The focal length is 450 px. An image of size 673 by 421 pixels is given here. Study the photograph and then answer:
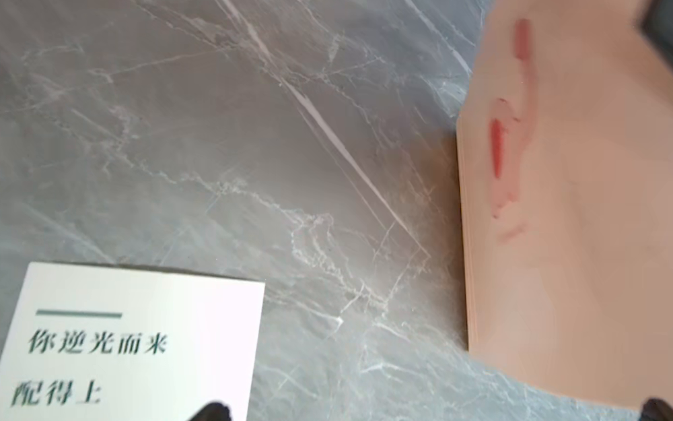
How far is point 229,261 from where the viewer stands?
244 millimetres

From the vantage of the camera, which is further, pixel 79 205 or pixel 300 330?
pixel 300 330

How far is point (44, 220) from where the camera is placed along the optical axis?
0.220 m

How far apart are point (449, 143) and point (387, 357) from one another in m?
0.140

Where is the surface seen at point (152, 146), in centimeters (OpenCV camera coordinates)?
(-8.3, -3.0, 23.9)

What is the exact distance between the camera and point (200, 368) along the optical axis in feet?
0.755

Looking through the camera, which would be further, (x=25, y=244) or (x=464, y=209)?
(x=464, y=209)

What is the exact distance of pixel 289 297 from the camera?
251mm

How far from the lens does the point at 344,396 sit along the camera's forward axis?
25.3cm

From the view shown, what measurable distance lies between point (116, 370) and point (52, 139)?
0.096 metres

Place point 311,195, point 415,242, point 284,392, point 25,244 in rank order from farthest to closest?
point 415,242 → point 311,195 → point 284,392 → point 25,244

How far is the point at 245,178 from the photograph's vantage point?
253 mm

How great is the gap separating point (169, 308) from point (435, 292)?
5.78 inches

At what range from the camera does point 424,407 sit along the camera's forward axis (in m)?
0.270

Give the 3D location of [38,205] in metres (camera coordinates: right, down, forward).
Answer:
(-0.117, -0.004, 0.219)

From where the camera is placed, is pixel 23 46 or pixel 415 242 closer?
pixel 23 46

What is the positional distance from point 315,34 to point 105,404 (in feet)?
0.664

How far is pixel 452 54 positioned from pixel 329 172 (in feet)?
0.453

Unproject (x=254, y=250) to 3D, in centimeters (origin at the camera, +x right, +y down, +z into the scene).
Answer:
(-3.8, 1.8, 24.9)

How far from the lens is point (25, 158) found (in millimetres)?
220

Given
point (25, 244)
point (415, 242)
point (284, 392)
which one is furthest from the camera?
point (415, 242)

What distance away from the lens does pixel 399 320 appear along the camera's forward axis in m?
0.273
